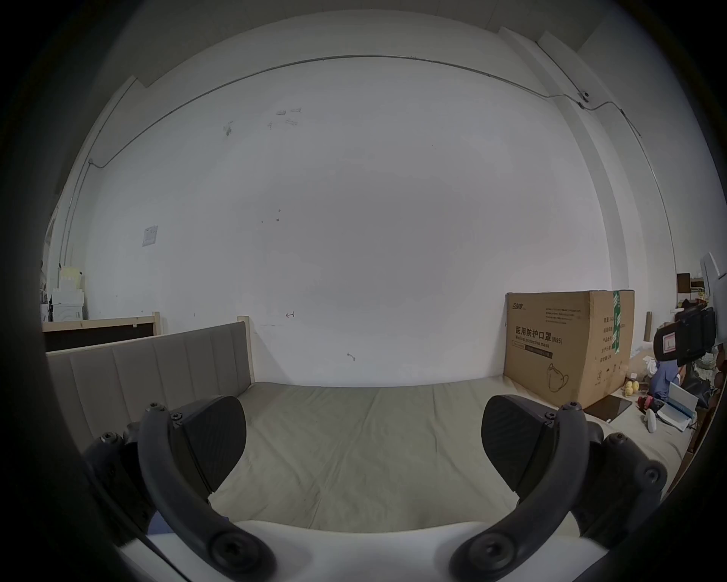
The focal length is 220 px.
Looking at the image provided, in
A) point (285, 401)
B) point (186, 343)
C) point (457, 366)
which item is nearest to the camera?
point (186, 343)

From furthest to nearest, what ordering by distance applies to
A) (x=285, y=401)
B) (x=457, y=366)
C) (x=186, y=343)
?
1. (x=457, y=366)
2. (x=285, y=401)
3. (x=186, y=343)

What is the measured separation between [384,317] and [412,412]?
499 millimetres

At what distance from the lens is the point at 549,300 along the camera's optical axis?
2.405 ft

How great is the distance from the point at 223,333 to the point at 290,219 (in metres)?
0.70

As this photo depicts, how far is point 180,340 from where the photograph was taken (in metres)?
0.57

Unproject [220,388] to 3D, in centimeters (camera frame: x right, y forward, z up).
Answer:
(-63.7, 75.0, -43.0)

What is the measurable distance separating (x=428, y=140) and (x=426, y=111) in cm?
31.1

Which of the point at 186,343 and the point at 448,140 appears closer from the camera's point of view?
the point at 186,343

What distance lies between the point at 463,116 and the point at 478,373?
178.4 cm

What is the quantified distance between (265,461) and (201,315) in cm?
105.9

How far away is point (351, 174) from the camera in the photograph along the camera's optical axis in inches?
44.48

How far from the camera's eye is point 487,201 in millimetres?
1109

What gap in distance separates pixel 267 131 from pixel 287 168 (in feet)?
1.43

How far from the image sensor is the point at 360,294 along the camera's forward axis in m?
1.11

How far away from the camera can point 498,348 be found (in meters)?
1.09

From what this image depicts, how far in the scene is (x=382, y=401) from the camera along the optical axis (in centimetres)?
89.6

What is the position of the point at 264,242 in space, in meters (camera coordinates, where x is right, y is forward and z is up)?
(-0.570, 1.126, 0.283)

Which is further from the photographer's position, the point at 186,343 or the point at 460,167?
the point at 460,167

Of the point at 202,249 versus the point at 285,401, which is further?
the point at 202,249

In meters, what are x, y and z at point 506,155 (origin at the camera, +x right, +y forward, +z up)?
(1.018, 1.113, 0.976)

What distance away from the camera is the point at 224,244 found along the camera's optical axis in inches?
44.45

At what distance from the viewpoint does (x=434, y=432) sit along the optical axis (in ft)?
2.01
